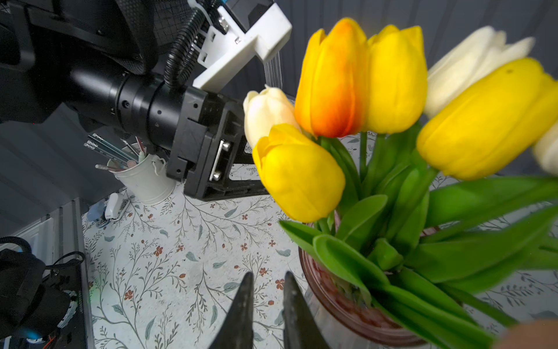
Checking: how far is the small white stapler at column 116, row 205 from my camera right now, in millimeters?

463 mm

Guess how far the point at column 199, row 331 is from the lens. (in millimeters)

296 mm

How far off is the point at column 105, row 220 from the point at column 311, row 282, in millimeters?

534 mm

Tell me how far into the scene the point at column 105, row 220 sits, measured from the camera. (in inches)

18.5 in

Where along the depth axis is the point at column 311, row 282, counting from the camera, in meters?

0.149 m

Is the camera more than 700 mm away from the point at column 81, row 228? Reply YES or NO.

NO

